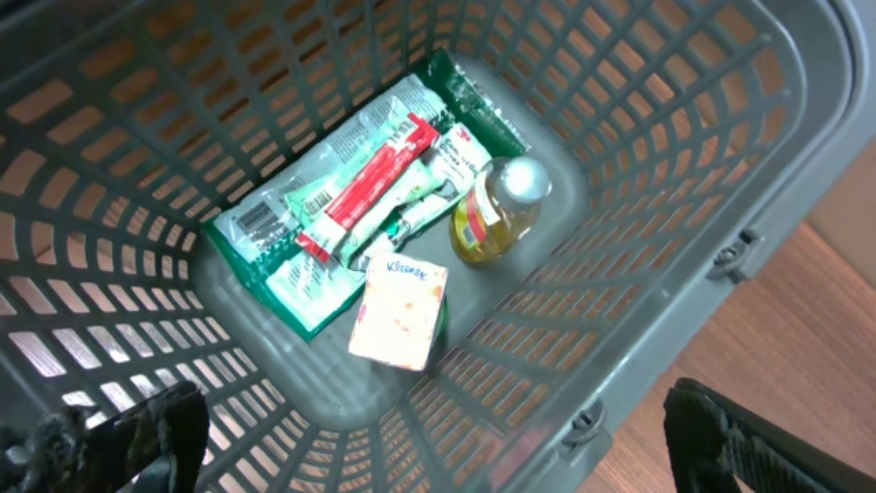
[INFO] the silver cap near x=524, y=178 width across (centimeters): 2.9
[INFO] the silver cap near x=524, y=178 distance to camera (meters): 0.271
